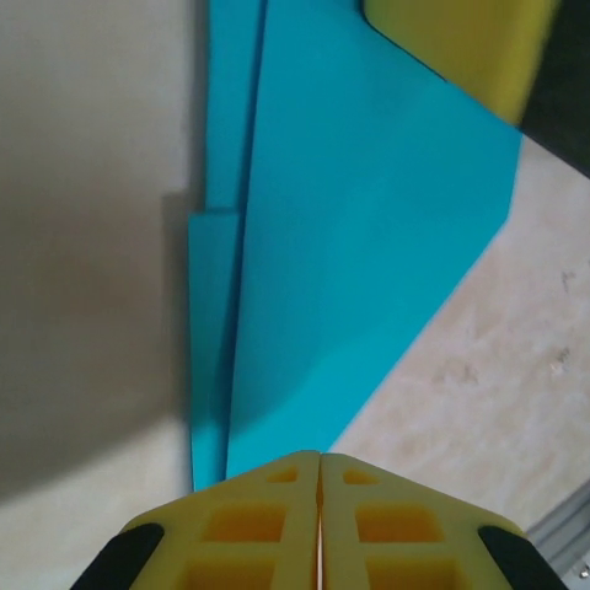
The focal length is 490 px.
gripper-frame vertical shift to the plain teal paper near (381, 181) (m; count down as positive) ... -0.05
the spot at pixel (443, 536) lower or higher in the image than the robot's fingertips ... lower
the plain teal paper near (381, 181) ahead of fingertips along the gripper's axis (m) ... 0.04
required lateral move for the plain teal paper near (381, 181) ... right
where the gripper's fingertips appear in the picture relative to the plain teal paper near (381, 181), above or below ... below
